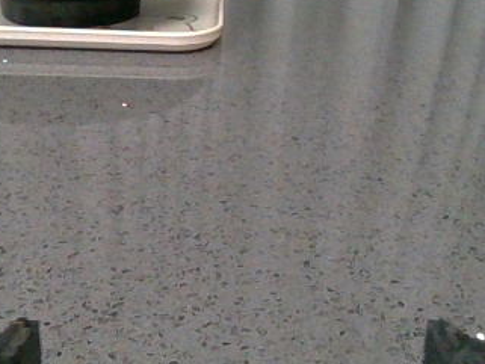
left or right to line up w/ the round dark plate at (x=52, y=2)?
left
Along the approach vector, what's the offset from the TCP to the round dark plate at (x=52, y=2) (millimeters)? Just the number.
374
